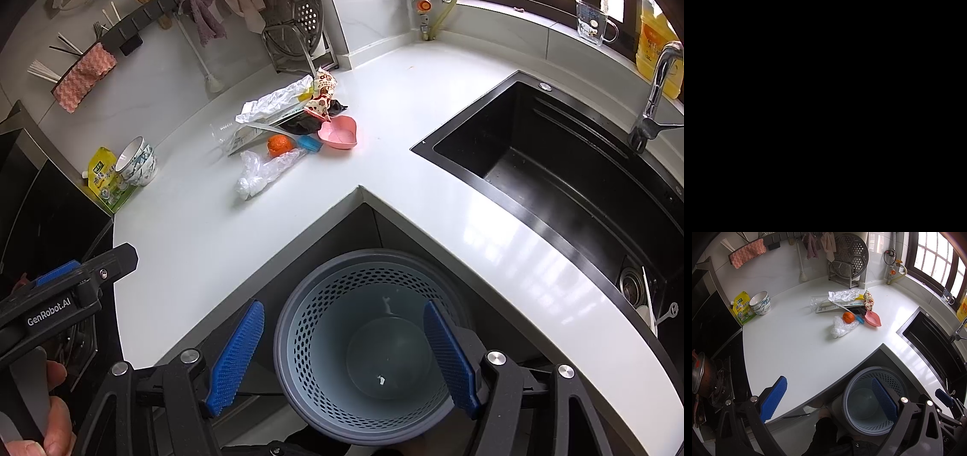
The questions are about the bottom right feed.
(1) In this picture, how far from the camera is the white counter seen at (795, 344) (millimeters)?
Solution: Roughly 359 millimeters from the viewpoint.
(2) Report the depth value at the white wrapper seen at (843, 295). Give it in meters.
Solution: About 0.418 meters from the camera.
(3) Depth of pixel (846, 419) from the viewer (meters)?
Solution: I'd say 0.280 meters.
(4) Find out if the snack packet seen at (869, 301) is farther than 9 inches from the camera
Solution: Yes
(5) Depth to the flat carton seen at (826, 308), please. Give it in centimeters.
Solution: I'd say 43.1 centimeters.
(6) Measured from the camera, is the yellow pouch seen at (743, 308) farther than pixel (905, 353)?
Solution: Yes
